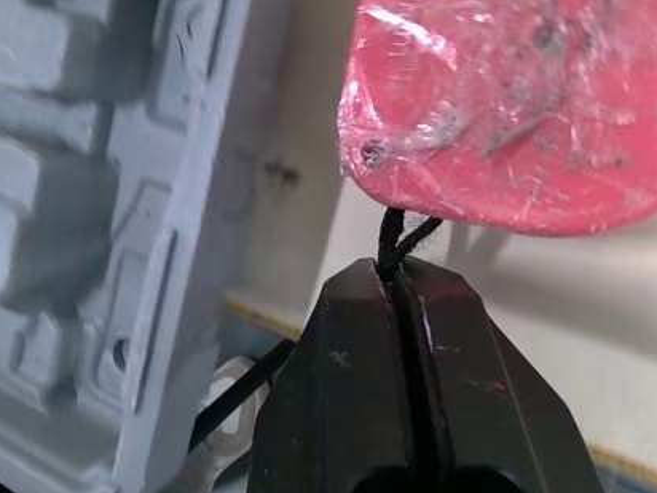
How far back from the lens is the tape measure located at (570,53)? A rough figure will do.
Around 8 cm

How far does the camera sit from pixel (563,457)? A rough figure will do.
Around 6 cm

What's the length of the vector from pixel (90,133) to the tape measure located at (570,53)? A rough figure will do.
Around 9 cm

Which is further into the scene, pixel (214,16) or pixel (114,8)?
Pixel (114,8)

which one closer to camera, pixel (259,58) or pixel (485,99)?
Pixel (485,99)

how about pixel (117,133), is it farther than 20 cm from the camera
No

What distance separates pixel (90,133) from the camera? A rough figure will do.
Around 13 cm

